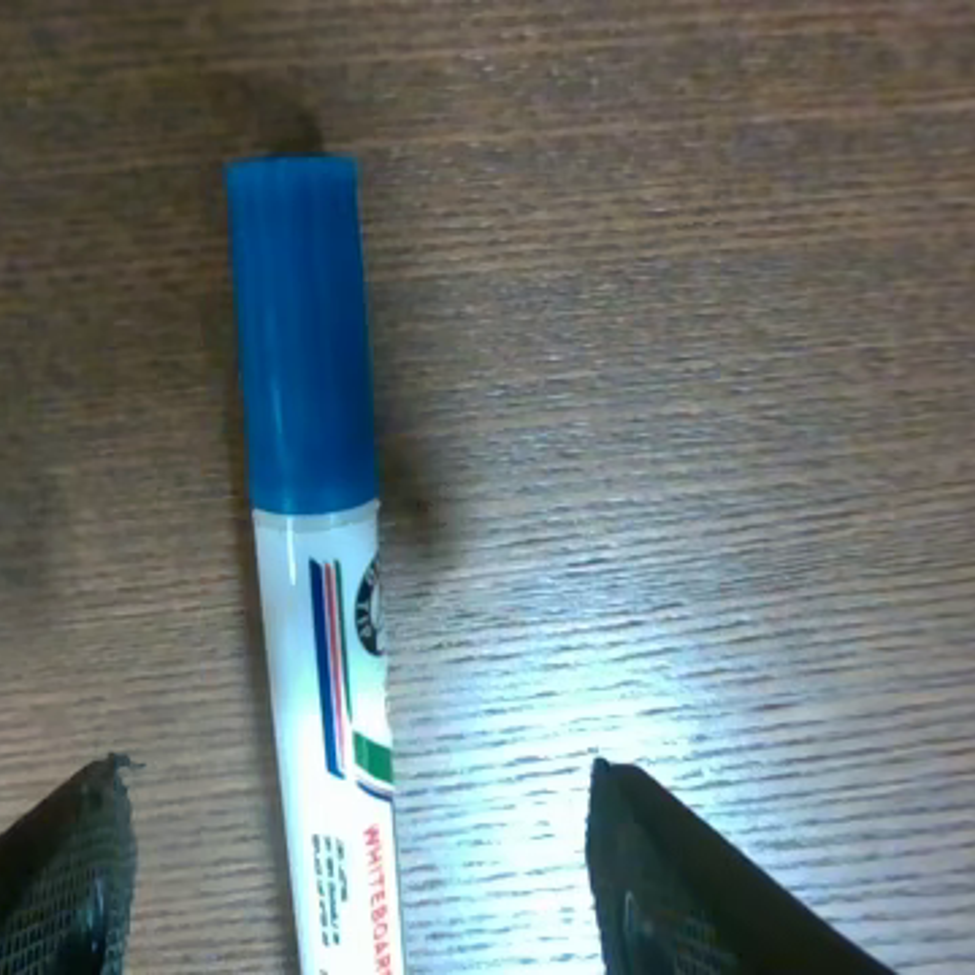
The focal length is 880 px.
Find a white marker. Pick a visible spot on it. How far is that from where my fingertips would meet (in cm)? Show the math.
Where the fingertips would meet: at (364, 807), depth ≈ 9.5 cm
White marker: at (293, 190), depth ≈ 9.5 cm
Ahead = object depth − fingertip depth = 9.5 − 9.5 = 0.0 cm
Right of the fingertips ≈ -0.8 cm
Down from the fingertips ≈ -6.6 cm
Straight-line distance = √(ahead² + right² + down²) = √(0.0² + (-0.8)² + (-6.6)²) = 6.6 cm
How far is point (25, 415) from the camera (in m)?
0.109
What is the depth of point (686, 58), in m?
0.107
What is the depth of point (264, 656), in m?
0.121
